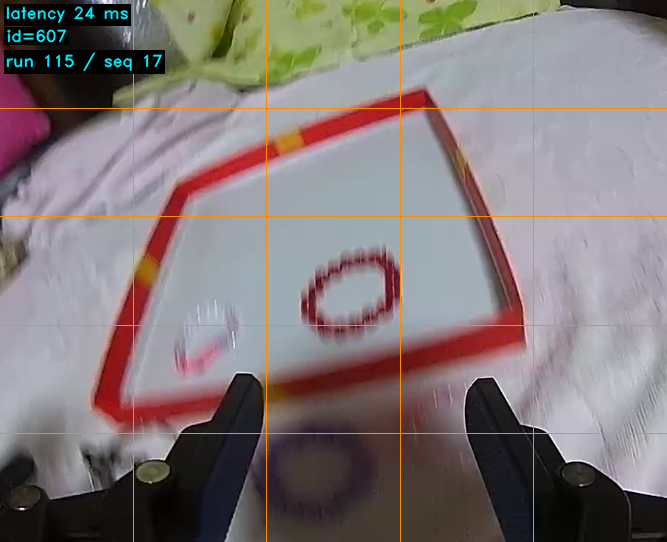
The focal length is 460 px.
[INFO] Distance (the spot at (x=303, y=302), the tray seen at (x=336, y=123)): 199mm
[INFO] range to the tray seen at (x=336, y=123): 410mm
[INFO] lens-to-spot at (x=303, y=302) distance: 289mm
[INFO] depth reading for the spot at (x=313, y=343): 265mm
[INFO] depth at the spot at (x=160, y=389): 287mm
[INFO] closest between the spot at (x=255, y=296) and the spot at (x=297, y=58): The spot at (x=255, y=296)
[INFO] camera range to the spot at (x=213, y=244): 380mm
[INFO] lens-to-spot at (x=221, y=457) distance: 86mm
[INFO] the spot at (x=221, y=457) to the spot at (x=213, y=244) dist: 311mm
